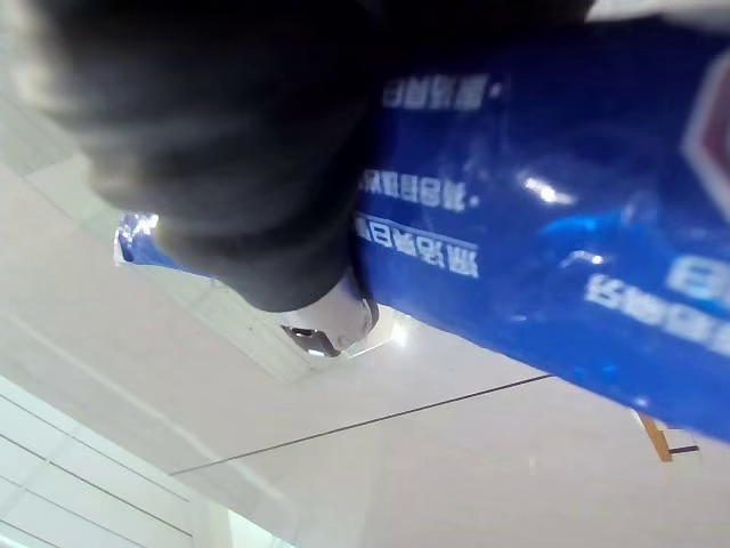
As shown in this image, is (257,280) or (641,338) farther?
(257,280)

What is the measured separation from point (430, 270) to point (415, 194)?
0.015m

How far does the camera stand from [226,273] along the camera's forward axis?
0.230ft

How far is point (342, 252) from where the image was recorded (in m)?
0.078

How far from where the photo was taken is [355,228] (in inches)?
3.06

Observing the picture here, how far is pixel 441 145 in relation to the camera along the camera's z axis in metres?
0.051

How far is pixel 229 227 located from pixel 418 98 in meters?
0.038

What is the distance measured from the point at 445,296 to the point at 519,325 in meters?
0.015

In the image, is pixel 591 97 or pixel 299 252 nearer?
pixel 591 97

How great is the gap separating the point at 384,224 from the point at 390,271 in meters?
0.011

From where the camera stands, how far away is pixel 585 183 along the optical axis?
0.039 meters

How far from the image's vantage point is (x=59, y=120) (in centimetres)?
4.8

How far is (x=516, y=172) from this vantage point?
4.5cm

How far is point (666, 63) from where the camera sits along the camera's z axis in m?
0.033

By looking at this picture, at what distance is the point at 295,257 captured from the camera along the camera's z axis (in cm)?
7.0

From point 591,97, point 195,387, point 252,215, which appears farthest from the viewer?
point 195,387

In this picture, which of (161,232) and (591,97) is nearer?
(591,97)

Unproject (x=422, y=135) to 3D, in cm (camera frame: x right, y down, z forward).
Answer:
(1.0, -2.4, 5.4)

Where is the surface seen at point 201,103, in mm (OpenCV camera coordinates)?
(-20, -24, 44)

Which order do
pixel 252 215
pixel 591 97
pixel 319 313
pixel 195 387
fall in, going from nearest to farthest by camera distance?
pixel 591 97 → pixel 252 215 → pixel 319 313 → pixel 195 387

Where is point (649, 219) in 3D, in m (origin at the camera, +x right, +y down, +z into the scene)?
(0.030, -0.007, 0.035)

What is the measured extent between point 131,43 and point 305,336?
0.070 meters
